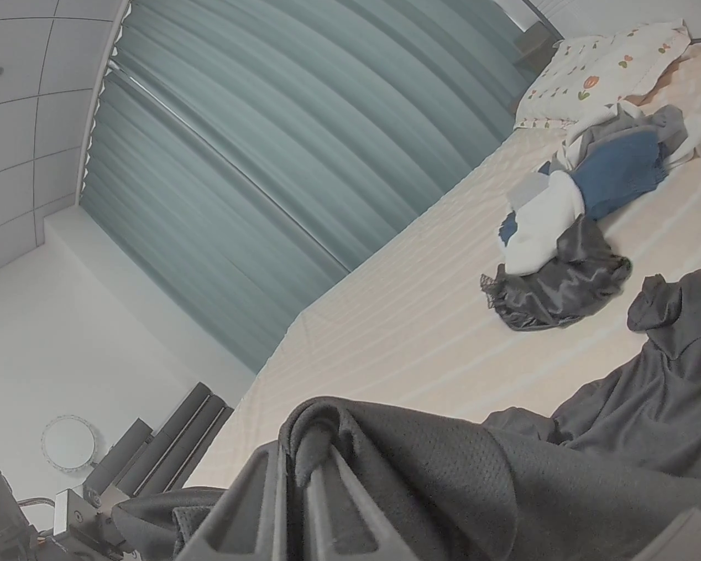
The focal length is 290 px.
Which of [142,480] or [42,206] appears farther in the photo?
[42,206]

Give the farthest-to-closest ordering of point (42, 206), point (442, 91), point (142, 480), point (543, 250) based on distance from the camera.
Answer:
point (42, 206)
point (142, 480)
point (442, 91)
point (543, 250)

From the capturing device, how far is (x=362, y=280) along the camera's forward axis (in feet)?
4.273

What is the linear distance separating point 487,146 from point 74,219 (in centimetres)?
367.0

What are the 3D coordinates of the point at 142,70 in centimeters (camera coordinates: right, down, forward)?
(-141.9, -159.4, 146.4)

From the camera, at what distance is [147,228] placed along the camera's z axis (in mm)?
2182

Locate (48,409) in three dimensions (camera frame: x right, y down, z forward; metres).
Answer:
(-2.535, 1.121, 1.441)

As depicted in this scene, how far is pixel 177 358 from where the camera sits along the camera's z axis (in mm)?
2304

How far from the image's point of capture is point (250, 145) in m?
1.670

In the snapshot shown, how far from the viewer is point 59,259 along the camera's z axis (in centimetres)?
206.6

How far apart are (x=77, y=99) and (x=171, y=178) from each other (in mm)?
1149

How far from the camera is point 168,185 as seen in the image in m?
1.917

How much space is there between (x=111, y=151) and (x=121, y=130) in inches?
10.34

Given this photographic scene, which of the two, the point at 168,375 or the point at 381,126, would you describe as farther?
the point at 168,375

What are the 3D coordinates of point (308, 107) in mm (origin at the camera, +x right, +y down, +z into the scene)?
(-205, -998, 1503)

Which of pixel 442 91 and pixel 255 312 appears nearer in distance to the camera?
pixel 442 91

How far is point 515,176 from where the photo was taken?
79.5cm

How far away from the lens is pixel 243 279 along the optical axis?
7.316 feet

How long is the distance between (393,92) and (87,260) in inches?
117.14

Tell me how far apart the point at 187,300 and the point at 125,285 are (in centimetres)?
66.6

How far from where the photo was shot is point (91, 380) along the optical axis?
185.4 centimetres

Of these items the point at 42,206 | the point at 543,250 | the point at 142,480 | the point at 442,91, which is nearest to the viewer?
the point at 543,250

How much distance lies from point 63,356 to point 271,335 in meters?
2.053
